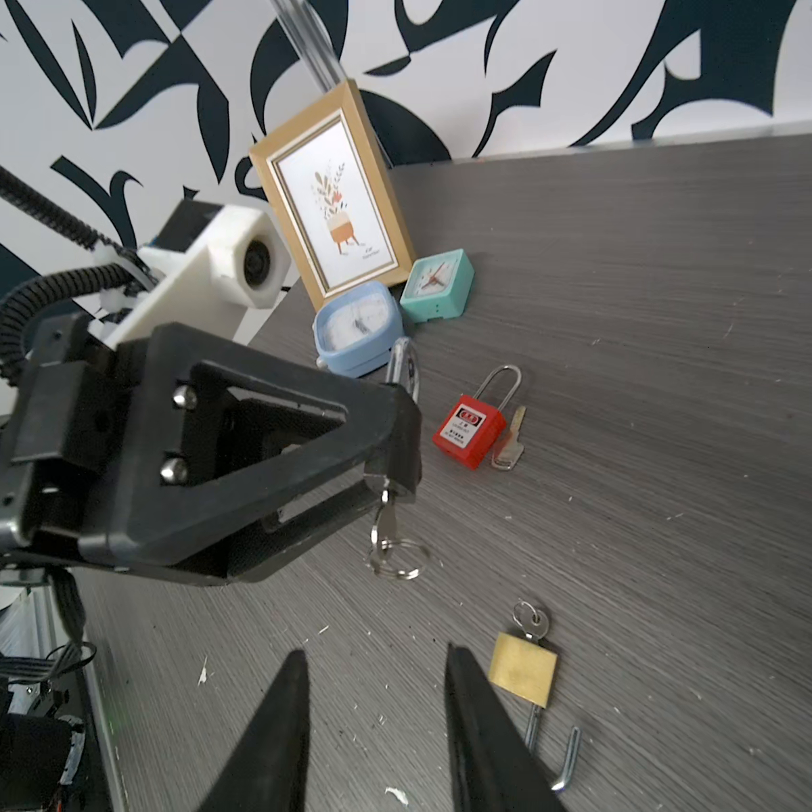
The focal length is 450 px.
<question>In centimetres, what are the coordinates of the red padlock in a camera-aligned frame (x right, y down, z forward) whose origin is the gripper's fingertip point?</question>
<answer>[7.3, -4.0, 25.7]</answer>
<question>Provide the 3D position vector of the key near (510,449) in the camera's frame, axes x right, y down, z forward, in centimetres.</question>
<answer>[9.8, 2.9, 34.5]</answer>
